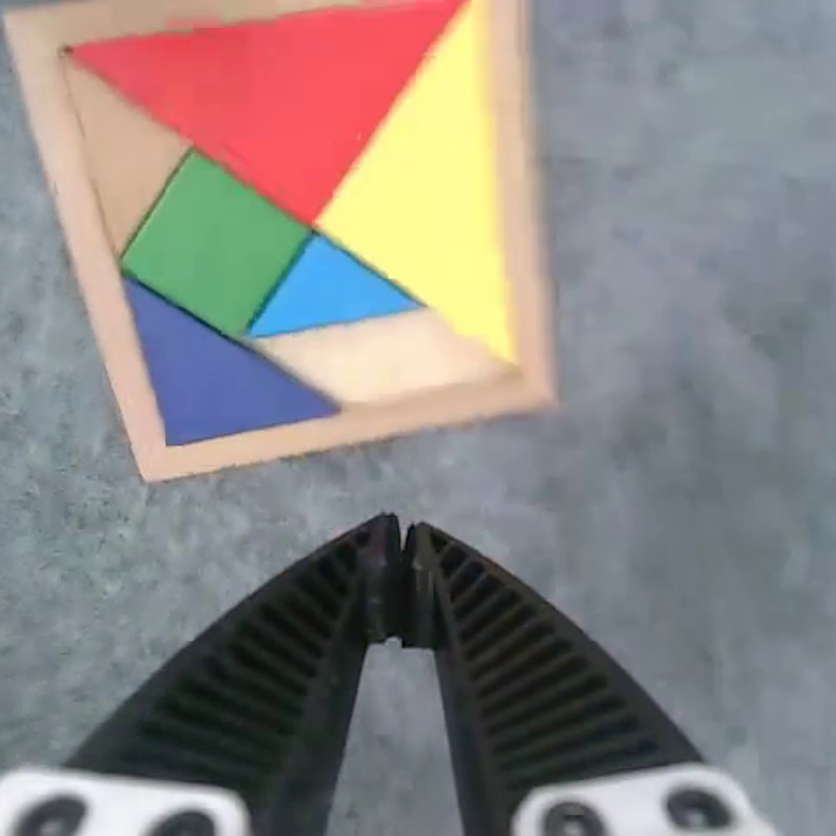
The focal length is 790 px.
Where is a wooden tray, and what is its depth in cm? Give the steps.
Position in the image: (526, 211)
Edges: (68, 244), (540, 207)
Apparent size = √((540 − 68)² + (244 − 207)²) = 473 px
True size ≈ 13.2 cm
Distance from the camera = focal length × true size ÷ apparent size = 790 × 13.2 ÷ 473 = 22.0 cm
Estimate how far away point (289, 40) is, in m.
0.206
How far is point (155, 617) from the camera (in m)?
0.253
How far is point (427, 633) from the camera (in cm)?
11.6
